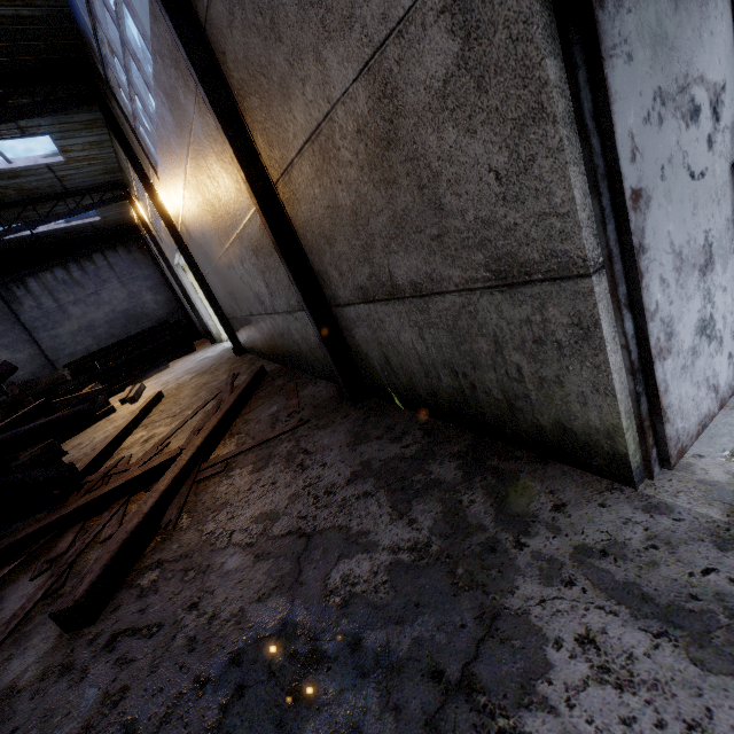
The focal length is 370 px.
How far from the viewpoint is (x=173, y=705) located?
1880mm

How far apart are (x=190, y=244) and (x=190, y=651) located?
9738 millimetres

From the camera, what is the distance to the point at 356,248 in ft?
9.86

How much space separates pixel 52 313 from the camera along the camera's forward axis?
21.4 meters

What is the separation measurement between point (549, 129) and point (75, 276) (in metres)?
27.5

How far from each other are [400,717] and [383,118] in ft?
9.36

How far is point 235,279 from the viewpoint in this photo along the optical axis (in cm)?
735

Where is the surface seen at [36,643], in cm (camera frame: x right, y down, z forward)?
(-250, 209, 277)

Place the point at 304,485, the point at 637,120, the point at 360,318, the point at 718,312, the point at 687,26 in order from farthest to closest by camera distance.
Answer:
the point at 360,318, the point at 304,485, the point at 718,312, the point at 687,26, the point at 637,120

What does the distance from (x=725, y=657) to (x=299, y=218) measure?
12.6 feet

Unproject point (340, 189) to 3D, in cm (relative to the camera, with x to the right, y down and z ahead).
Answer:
(-20, -134, 277)

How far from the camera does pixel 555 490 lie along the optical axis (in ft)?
6.98

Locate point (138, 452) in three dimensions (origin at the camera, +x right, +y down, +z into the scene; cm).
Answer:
(-395, 147, 633)

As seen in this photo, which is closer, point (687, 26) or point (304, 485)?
point (687, 26)

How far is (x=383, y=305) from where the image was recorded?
10.2 feet

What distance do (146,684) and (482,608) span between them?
1.93 meters

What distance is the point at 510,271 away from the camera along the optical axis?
1883 millimetres

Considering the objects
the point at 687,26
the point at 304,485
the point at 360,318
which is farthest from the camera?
the point at 360,318

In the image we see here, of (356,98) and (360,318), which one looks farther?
(360,318)

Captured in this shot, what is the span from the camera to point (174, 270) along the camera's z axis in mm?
17141

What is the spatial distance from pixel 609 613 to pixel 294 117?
11.6 feet

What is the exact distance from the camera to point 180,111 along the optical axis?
4914 mm

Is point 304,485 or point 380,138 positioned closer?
point 380,138
